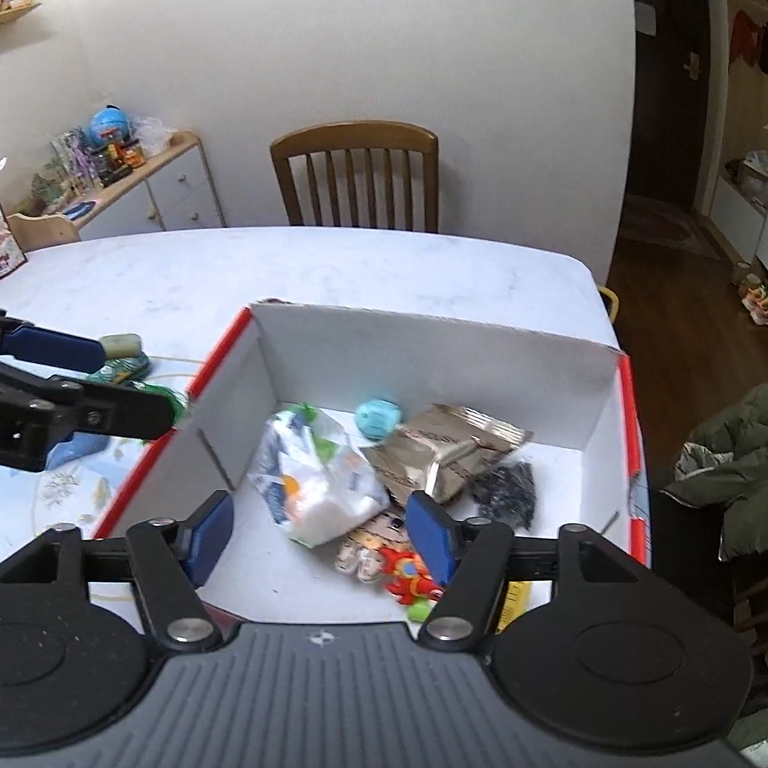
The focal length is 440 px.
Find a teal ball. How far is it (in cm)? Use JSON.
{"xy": [378, 417], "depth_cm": 33.9}
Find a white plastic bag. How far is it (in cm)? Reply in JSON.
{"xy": [318, 484], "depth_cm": 25.7}
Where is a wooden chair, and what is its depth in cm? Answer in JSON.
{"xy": [357, 177], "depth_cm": 110.1}
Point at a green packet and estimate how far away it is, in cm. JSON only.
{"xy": [120, 369], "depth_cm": 43.5}
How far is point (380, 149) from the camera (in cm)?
102.4
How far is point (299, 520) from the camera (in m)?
0.26
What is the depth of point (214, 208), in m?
1.34
